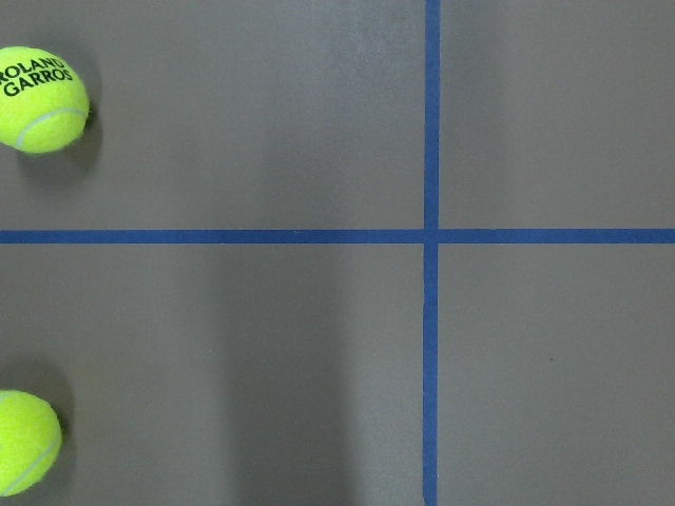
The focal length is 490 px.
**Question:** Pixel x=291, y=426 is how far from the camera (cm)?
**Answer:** 34.8 centimeters.

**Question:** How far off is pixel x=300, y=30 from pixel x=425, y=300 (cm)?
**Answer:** 21.2 centimeters.

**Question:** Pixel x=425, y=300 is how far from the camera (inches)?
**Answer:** 13.4 inches.

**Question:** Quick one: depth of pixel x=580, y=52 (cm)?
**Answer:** 32.9 centimeters.

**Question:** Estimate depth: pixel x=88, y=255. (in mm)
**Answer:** 360 millimeters.

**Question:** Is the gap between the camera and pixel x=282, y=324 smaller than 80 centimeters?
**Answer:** Yes.

